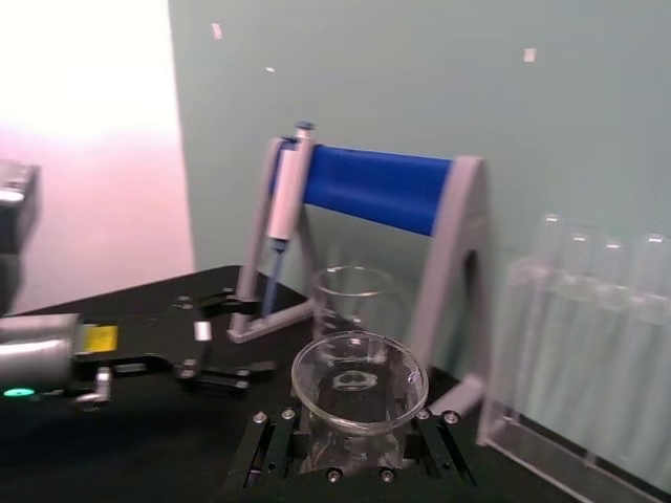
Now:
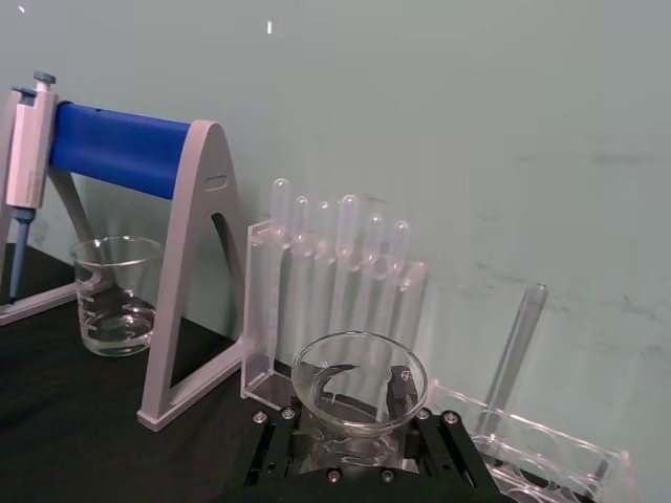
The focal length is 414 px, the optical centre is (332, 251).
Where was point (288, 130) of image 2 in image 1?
[547, 160]
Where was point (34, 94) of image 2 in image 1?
[296, 140]
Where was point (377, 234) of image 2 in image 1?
out of view
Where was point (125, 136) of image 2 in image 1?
[379, 174]
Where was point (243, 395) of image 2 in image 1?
[482, 442]
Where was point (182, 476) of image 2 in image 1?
out of view
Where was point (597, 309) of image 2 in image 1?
out of view
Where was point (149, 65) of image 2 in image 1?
[387, 105]
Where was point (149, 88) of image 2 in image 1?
[385, 126]
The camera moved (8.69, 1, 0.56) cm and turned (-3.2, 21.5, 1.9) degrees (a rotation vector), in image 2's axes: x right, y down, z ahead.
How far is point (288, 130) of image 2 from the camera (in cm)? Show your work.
In image 1: (547, 160)
Lens distortion: small
Without the rotation = (547, 160) rotated by (3.2, -21.5, -1.9) degrees = (374, 142)
Parallax in x = 374 − 288 = 86 px
Pixels from centre = 374 − 332 = 42 px
Depth = (focal length × move right − pixels from centre × move ahead) / parallax = (414 × 8.69 − 42 × 0.56) / 86 = (3597.66 − 23.52) / 86 = 3574.14 / 86 = 41.6 cm
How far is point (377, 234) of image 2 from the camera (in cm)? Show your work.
In image 1: out of view, so can't triangulate
Estimated depth ≈ 33.7 cm
